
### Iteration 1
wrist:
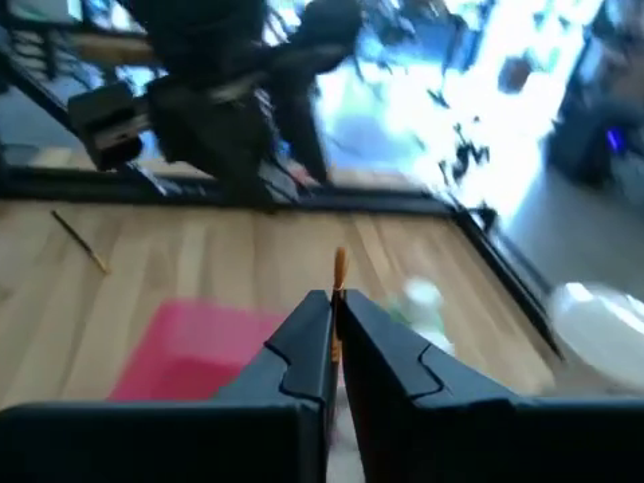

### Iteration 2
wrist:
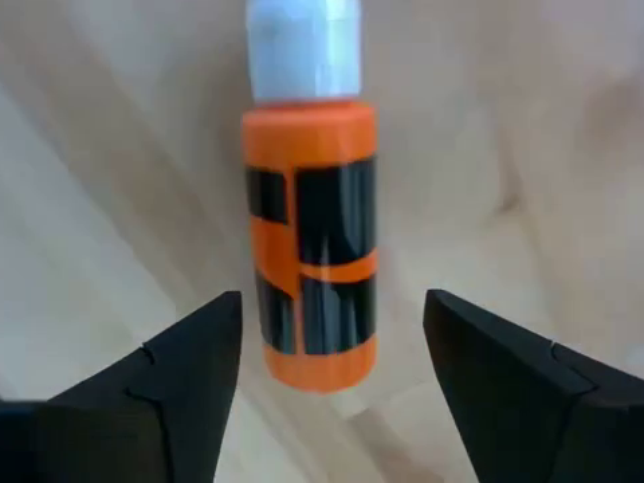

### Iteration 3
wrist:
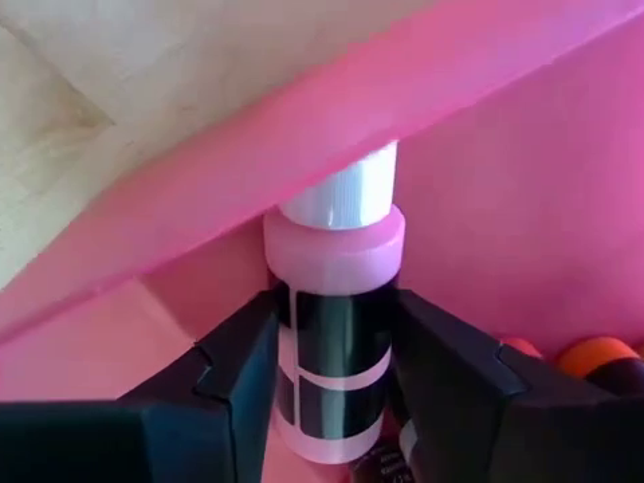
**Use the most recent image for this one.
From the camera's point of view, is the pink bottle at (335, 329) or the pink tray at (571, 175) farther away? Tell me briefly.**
the pink tray

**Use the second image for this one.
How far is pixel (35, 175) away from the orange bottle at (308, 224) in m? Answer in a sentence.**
I get 0.088 m.

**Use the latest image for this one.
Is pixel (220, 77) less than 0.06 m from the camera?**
no

